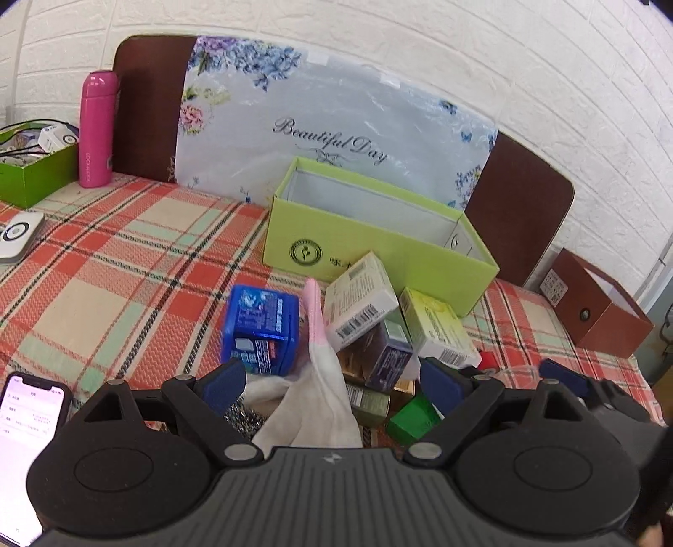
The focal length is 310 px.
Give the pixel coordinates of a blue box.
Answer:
(260,324)

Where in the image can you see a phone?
(29,425)

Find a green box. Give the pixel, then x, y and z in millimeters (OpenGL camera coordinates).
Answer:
(410, 420), at (63, -110, -232)

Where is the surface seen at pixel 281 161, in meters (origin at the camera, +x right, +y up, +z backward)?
(-0.078, 0.189, -0.450)

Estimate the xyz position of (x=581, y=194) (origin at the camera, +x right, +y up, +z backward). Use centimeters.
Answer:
(50.3, 18.3, -46.2)

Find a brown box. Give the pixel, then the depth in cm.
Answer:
(597, 311), 40.4 cm

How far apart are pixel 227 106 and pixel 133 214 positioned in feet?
0.684

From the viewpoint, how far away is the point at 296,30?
0.346 m

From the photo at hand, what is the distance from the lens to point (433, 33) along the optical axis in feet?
1.102

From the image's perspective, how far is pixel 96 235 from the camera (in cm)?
30.6

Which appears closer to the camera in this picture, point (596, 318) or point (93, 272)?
point (93, 272)

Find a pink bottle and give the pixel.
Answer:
(96, 126)

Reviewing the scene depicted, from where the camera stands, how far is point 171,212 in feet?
1.283

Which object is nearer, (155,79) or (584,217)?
(155,79)

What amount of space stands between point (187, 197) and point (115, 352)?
0.973ft

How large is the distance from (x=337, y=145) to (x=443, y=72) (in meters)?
0.208

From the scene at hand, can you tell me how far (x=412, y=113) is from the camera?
1.304 feet

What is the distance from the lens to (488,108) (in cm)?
39.9

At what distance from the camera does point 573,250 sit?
1.761 ft

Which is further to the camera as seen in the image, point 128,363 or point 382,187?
point 382,187

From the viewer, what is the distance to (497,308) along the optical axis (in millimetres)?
450

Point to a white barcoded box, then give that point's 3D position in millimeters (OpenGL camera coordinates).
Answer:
(357, 303), at (20, -14, -248)

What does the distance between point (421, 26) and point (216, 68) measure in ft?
1.016
